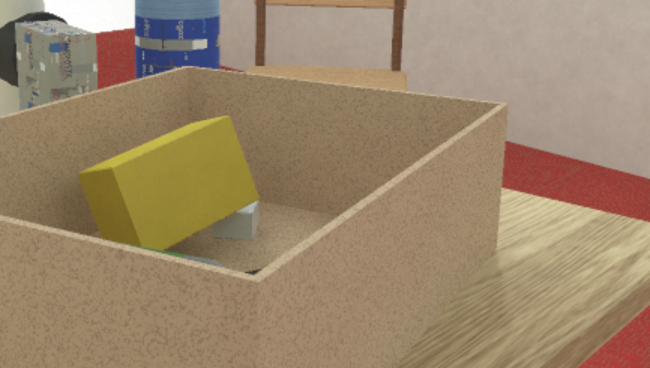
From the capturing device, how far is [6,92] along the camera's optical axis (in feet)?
3.02

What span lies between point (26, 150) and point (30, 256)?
9.69 inches

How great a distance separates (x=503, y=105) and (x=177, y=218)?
0.866 feet

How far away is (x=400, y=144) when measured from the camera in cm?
77.1

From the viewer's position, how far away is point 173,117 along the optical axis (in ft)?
2.73

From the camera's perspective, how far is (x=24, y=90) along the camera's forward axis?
2.722 feet

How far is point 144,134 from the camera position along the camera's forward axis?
795mm

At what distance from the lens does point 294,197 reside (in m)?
0.83

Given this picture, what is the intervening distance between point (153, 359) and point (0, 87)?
0.59 meters

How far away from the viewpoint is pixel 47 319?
44.2 centimetres

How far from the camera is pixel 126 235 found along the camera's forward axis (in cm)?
66.0

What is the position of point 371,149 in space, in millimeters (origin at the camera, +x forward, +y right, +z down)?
(783, 39, -29)

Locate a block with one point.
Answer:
(170, 185)

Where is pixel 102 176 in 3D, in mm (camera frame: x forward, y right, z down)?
(652, -159, -5)
